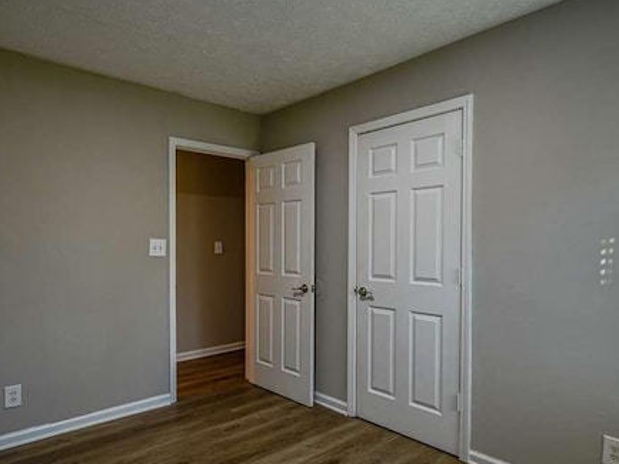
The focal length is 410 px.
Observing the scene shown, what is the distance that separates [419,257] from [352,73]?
1.36 meters

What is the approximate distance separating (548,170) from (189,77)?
2315mm

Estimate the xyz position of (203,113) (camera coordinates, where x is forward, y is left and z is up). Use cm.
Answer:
(337, 90, 99)

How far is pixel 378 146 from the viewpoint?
2.88m

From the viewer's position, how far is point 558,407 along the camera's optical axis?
6.99 ft

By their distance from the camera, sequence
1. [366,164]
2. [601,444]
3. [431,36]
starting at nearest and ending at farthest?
[601,444]
[431,36]
[366,164]

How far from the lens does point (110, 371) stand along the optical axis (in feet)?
9.16

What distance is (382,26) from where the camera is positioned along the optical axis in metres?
2.29

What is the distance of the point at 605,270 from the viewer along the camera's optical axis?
2.02 meters

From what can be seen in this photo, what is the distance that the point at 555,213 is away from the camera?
217cm

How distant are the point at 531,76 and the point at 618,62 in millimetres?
353

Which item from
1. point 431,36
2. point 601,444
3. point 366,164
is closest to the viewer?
point 601,444

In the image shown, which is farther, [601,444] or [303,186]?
[303,186]

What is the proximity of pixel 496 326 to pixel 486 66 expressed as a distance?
145cm

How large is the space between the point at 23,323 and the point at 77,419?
77cm

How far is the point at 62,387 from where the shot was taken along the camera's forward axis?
2.56 meters

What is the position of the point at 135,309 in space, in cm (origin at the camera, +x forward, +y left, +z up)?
(294, 132, -58)

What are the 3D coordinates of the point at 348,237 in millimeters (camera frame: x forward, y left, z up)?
(3056, -271, -46)

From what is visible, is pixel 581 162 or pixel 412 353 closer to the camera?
pixel 581 162

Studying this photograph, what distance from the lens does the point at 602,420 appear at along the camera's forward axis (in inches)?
78.8

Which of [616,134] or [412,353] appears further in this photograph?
[412,353]

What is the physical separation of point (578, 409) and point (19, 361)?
10.3 feet

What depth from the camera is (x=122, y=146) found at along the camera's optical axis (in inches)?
114
